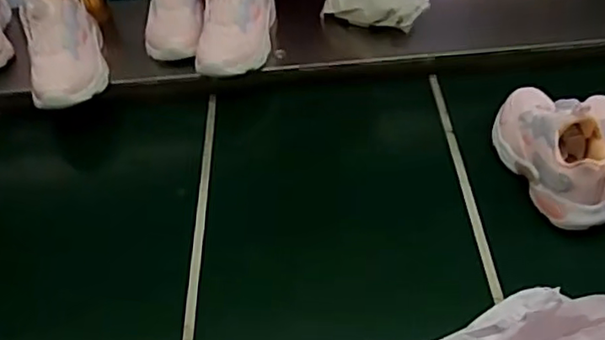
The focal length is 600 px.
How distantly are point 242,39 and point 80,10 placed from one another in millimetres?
225

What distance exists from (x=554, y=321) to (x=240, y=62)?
22.79 inches

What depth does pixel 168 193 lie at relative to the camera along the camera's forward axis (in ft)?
2.93

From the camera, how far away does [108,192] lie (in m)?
0.89

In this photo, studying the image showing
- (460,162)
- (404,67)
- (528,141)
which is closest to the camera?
(528,141)

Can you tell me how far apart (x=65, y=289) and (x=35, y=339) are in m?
0.08

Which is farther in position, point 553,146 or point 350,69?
point 350,69

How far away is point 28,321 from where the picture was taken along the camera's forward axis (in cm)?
85.4

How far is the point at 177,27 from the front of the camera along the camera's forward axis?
861mm

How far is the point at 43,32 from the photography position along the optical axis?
82.2 cm

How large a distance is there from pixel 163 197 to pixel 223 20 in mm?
265

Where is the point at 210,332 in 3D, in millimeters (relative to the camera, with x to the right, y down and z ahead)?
(-95, 168, 612)

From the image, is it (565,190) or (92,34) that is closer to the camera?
(565,190)

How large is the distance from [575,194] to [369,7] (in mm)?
409

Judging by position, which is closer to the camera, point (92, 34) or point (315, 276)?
point (315, 276)

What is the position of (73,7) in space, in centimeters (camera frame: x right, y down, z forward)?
(-30.1, -21.2, 83.9)

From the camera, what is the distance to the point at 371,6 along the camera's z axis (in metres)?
0.87

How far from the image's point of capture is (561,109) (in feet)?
2.10

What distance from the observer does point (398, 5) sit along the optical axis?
0.84 m

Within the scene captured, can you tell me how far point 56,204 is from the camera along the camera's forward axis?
87.5cm

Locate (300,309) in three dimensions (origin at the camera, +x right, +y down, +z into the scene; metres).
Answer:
(-0.002, 0.151, 0.639)

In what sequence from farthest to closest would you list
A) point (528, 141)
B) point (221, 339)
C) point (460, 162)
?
point (460, 162) → point (528, 141) → point (221, 339)

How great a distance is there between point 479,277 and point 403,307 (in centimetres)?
8.6
